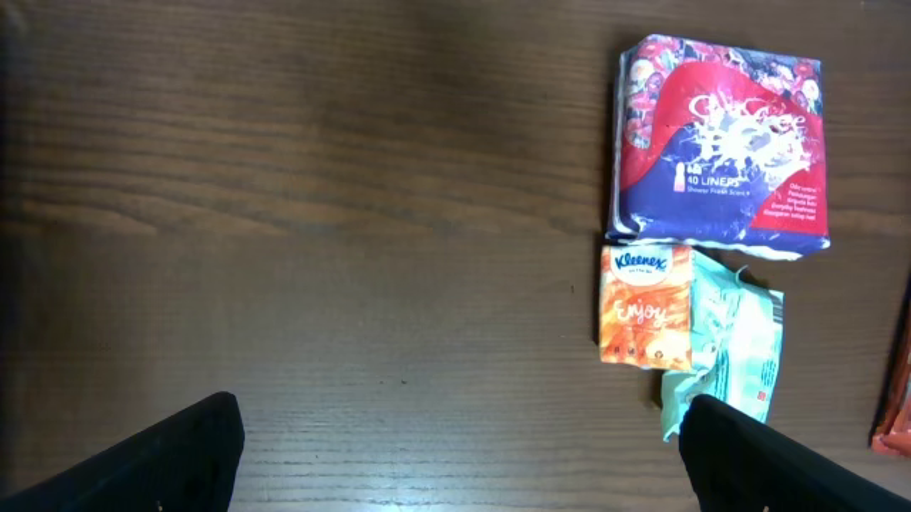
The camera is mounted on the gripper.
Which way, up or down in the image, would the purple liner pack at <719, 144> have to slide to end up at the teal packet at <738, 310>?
down
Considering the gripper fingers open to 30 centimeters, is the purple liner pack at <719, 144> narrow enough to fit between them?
yep
